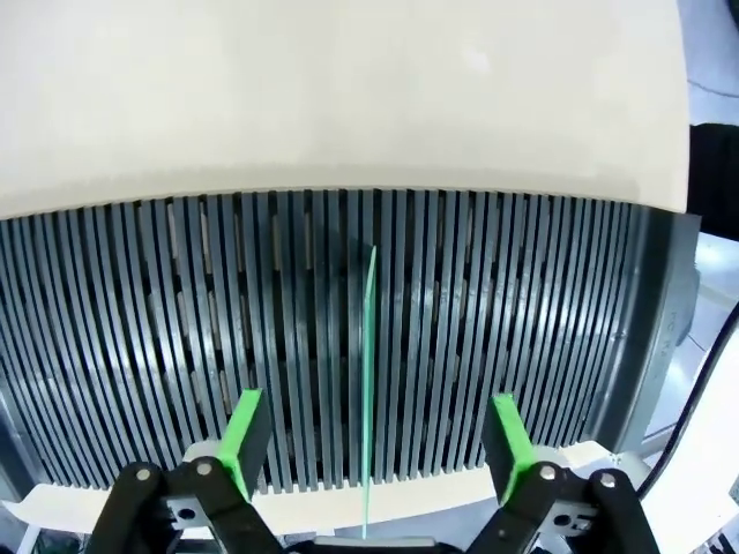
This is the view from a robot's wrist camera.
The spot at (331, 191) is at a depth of 182 mm.
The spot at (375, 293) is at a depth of 202 mm.
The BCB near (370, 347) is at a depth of 204 mm.
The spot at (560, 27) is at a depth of 192 mm.
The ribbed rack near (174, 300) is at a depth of 182 mm.
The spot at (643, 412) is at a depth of 242 mm.
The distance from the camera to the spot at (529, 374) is 236 mm.
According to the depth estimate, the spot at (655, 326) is 221 mm from the camera.
